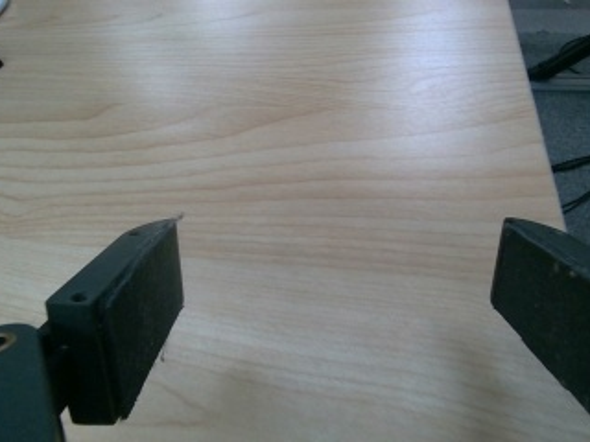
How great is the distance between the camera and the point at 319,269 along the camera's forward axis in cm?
13.6

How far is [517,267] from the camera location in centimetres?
8.6

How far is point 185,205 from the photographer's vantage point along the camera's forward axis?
160 millimetres

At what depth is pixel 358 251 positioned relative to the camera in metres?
0.14

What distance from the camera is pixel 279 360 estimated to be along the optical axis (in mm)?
120

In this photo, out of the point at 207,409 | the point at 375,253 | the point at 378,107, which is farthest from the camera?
the point at 378,107

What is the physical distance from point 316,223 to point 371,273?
0.03 m

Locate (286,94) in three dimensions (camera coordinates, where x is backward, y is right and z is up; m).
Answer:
(-0.196, -0.004, 0.062)

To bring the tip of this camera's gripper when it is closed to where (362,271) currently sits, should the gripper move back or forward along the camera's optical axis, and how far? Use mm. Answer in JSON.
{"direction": "forward", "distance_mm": 21}

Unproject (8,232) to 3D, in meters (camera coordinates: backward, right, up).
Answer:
(-0.163, -0.115, -0.005)

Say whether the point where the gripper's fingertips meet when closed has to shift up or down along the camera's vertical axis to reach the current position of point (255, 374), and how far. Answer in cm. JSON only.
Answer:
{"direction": "down", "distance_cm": 3.9}

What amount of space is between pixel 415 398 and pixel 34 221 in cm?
15.8

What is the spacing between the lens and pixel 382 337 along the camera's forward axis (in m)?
0.12

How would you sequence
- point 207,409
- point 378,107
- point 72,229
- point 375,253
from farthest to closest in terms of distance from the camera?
point 378,107, point 72,229, point 375,253, point 207,409

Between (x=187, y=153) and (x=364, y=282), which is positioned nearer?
(x=364, y=282)

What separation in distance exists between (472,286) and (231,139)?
0.12m

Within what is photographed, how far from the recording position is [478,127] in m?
0.17

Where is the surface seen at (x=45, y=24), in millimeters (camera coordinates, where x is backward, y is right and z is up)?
(-279, -172, 136)

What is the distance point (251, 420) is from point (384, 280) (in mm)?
58

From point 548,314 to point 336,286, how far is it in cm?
6.5

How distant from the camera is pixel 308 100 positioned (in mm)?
191

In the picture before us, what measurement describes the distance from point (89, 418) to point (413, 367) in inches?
3.24

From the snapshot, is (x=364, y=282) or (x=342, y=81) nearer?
(x=364, y=282)

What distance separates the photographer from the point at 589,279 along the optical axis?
68 mm

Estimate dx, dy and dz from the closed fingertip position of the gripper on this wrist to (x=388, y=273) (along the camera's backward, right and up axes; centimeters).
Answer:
(-2.0, 1.9, -1.1)

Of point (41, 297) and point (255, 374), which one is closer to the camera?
point (255, 374)

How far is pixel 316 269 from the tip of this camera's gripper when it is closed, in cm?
2.6
